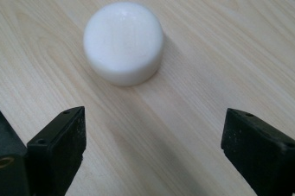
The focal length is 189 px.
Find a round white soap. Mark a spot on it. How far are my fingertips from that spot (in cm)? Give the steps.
Where the fingertips would meet: pixel (150, 114), depth ≈ 11.2 cm
Round white soap: pixel (124, 41), depth ≈ 14.3 cm
Ahead = object depth − fingertip depth = 14.3 − 11.2 = 3.1 cm
Right of the fingertips ≈ -1.7 cm
Down from the fingertips ≈ -5.3 cm
Straight-line distance = √(ahead² + right² + down²) = √(3.1² + (-1.7)² + (-5.3)²) = 6.4 cm
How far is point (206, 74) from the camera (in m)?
0.174
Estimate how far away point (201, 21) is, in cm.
18.3
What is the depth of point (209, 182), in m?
0.157
